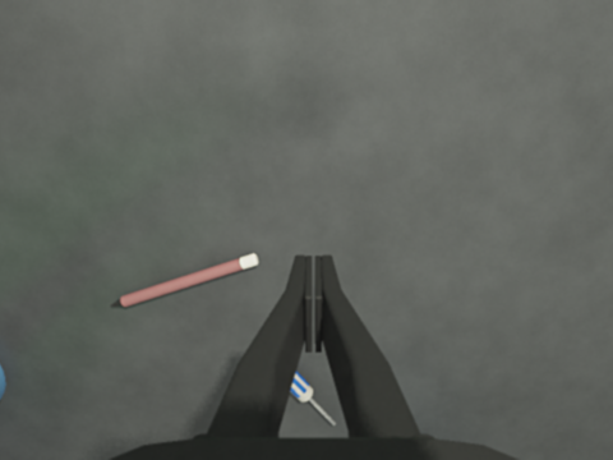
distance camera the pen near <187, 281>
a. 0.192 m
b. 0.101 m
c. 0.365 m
c
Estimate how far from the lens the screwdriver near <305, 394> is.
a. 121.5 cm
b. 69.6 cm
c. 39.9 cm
c
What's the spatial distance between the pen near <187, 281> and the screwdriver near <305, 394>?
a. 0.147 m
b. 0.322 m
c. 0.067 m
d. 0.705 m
a
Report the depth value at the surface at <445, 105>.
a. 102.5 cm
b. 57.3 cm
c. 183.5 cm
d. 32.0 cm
d
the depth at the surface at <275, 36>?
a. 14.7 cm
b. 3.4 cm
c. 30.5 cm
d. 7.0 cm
c
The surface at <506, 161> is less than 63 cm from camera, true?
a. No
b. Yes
b
